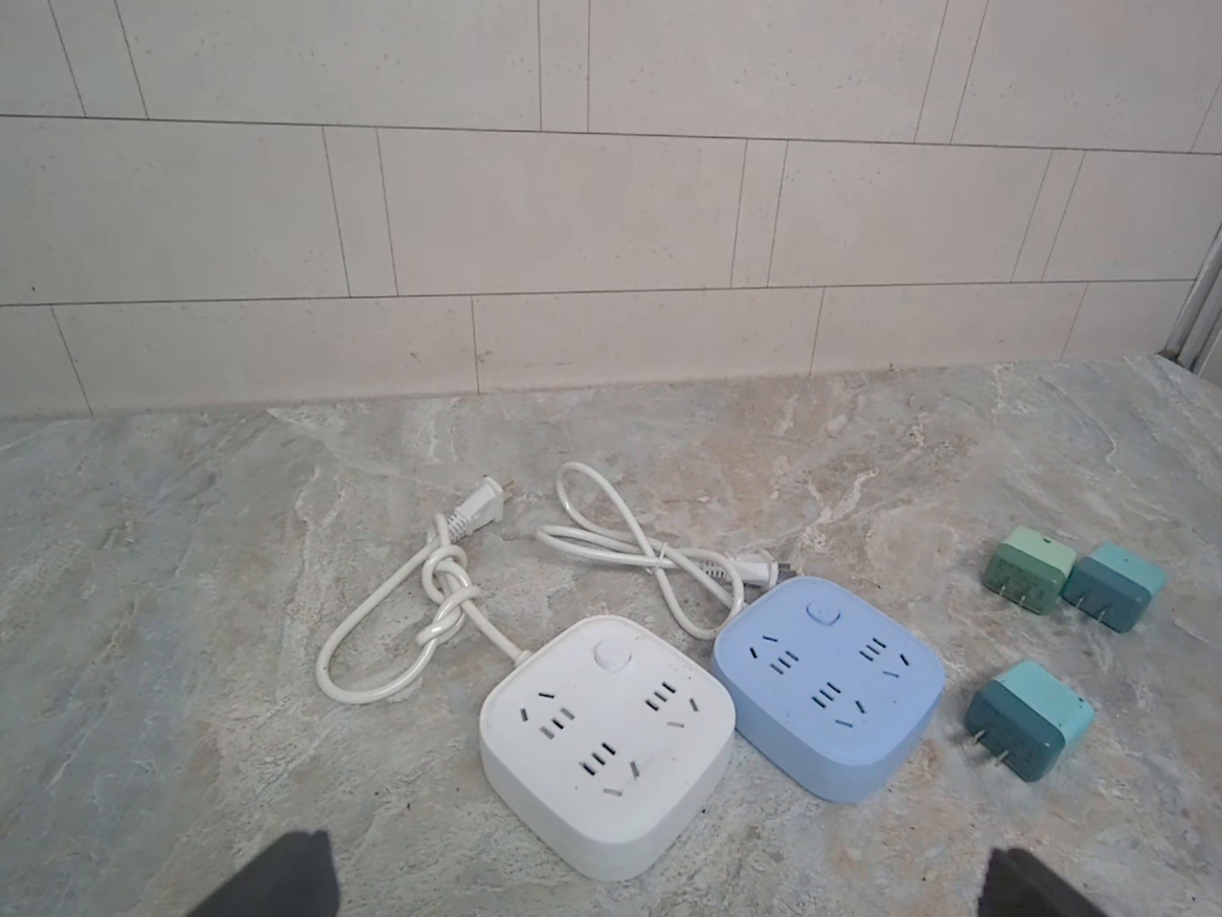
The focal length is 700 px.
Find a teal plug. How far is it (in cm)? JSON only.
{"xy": [1031, 719], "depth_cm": 33.7}
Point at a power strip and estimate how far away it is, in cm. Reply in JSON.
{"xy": [605, 728], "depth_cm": 31.0}
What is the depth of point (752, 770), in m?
0.33
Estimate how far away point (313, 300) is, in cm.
57.5
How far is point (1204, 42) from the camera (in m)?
0.65
